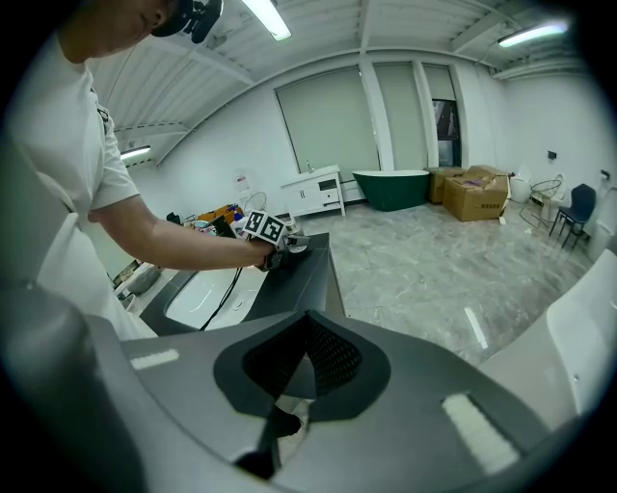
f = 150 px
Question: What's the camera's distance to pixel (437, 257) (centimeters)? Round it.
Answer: 111 cm

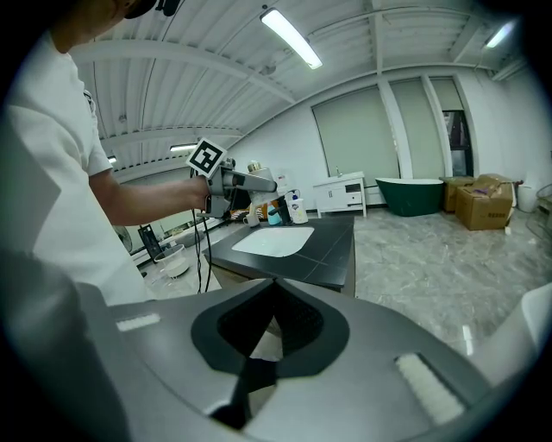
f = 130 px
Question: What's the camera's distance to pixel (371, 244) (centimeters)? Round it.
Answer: 142 cm

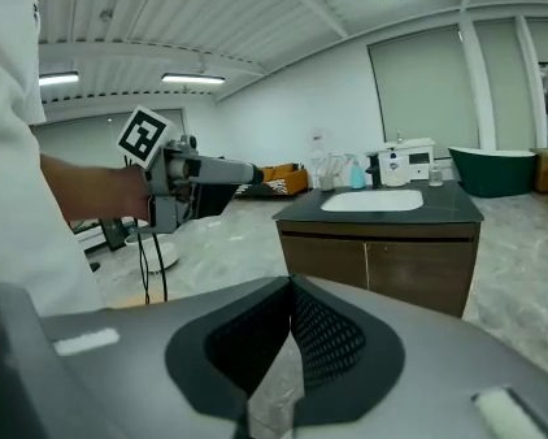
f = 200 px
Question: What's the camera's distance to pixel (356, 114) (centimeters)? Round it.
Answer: 289 cm

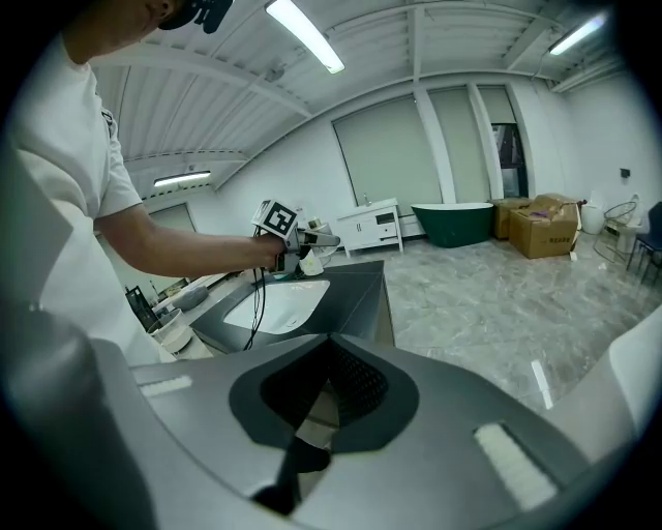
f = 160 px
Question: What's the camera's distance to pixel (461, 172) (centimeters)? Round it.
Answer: 196 cm

